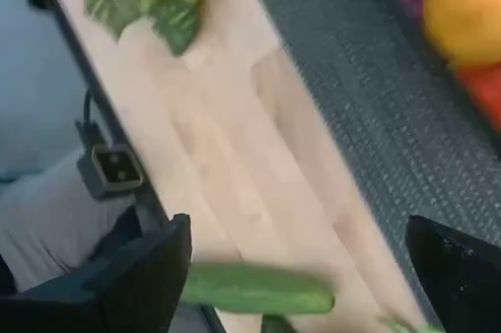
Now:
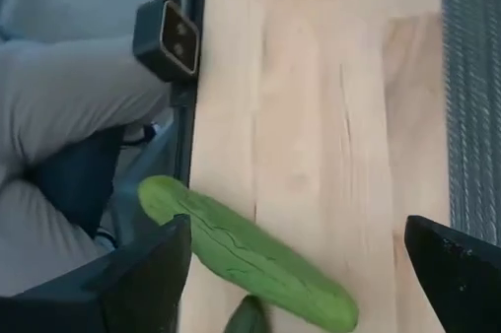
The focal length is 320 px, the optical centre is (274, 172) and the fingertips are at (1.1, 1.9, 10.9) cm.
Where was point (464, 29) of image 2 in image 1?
[303, 48]
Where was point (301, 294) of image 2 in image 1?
[292, 301]
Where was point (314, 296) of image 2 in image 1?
[299, 298]
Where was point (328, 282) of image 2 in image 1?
[308, 281]
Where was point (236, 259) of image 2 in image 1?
[243, 299]
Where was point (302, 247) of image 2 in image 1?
[282, 265]
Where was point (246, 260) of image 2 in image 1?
[249, 297]
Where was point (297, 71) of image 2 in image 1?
[211, 140]
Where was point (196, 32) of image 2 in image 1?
[126, 149]
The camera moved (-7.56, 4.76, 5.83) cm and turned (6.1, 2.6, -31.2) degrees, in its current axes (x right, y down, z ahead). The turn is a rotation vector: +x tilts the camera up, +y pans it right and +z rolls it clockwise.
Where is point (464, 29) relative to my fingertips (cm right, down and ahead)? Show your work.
Match in image 1: (303, 48)
Lens distortion: small
Without the rotation = (303, 48) rotated by (-6.1, -2.6, 31.2) degrees = (337, 112)
Parallax in x = 337 - 464 = -127 px
Pixels from centre = 337 - 274 = 63 px
Depth = (focal length · move right - pixels from centre · move ahead) / parallax = (320 · (-7.56) - 63 · 5.83) / (-127) = (-2419.2 - 367.29) / (-127) = -2786.49 / (-127) = 21.9 cm
Right of the camera ≈ 13.1 cm
Down from the camera ≈ -10.0 cm
Offset = (right, down, depth) - fingertips = (13.1, -10.0, 21.9) - (1.1, 1.9, 10.9) = (12.0, -11.9, 11.0) cm
If I closed now, would that point be between the fingertips? no
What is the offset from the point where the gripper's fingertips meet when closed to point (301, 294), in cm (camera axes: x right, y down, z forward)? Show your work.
Match in image 1: (292, 301)
Lens distortion: small
Without the rotation = (292, 301) rotated by (-6.1, -2.6, 31.2) degrees = (196, 327)
Parallax in x = 196 - 301 = -105 px
Pixels from centre = 196 - 274 = -78 px
Depth = (focal length · move right - pixels from centre · move ahead) / parallax = (320 · (-7.56) - (-78) · 5.83) / (-105) = (-2419.2 - (-454.74)) / (-105) = -1964.46 / (-105) = 18.7 cm
Right of the camera = (x - centre x) · depth / focal length = (301 - 274) · 18.7 / 320 = 1.6 cm
Down from the camera = (y - centre y) · depth / focal length = (294 - 172) · 18.7 / 320 = 7.1 cm
Offset = (right, down, depth) - fingertips = (1.6, 7.1, 18.7) - (1.1, 1.9, 10.9) = (0.5, 5.2, 7.8) cm
If I closed now, would that point be between the fingertips? no
